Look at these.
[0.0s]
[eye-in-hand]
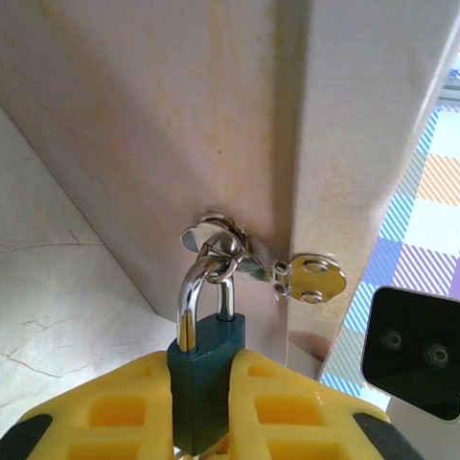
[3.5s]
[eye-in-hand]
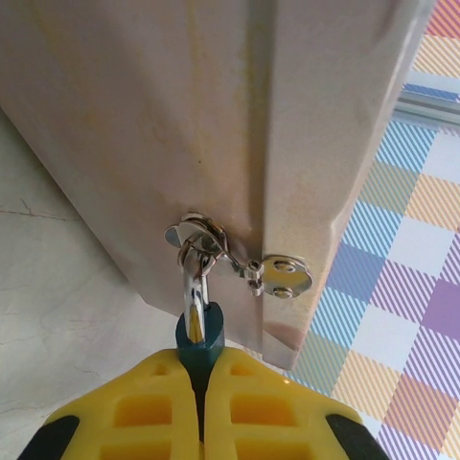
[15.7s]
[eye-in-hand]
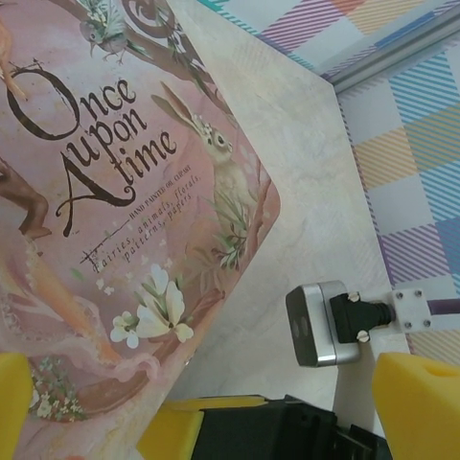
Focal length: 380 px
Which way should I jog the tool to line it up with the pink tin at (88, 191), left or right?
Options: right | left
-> left
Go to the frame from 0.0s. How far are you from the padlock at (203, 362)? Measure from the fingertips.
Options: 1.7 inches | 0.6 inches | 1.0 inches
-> 0.6 inches
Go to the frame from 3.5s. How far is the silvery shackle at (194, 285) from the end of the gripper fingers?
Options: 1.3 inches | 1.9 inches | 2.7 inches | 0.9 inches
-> 0.9 inches
